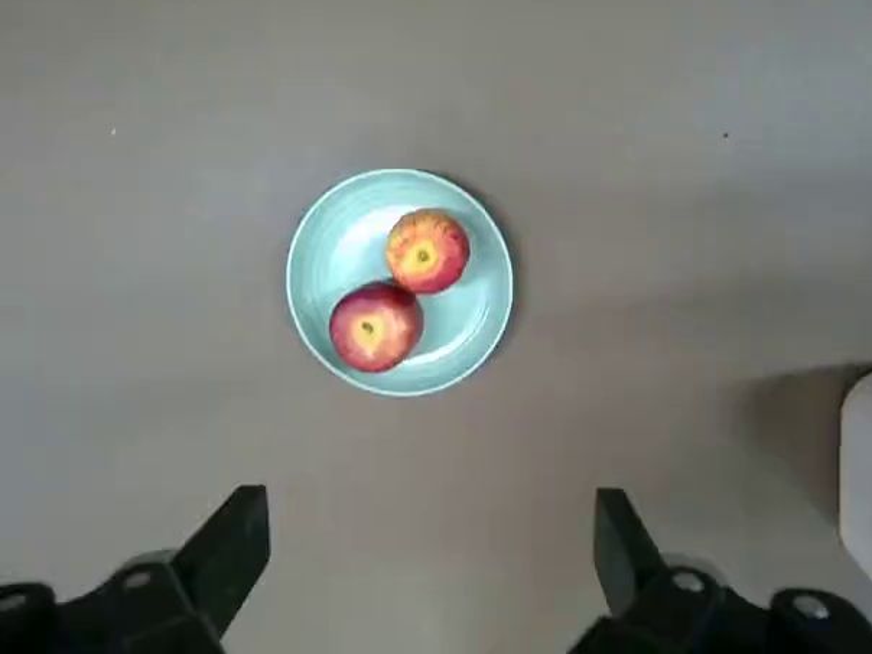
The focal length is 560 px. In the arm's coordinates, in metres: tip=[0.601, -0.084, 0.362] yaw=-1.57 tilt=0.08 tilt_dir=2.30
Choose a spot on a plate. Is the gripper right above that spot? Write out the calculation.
Plate: pixel (471, 322)
Spot straight below the gripper: (484, 302)
Gap right in the picture ≈ -0.012 m
Gap up in the picture ≈ -0.019 m
Picture right, in the arm's axes = (cos(yaw), sin(yaw)) = (cos(-1.57), sin(-1.57)) = (0.001, -1.000)
Picture up, in the arm's axes = (-sin(yaw), cos(yaw)) = (1.000, 0.001)
Move = gap right * picture right + gap up * picture up = -0.012 * (0.001, -1.000) + (-0.019) * (1.000, 0.001) = (-0.019, 0.012) m
Target = tip + move = (0.601, -0.084) + (-0.019, 0.012) = (0.582, -0.072) m
Distance to move = sqrt((-0.019)^2 + 0.012^2) = 0.022 m
Lined up (within 0.02 m)? 0.022 >= 0.02, so no
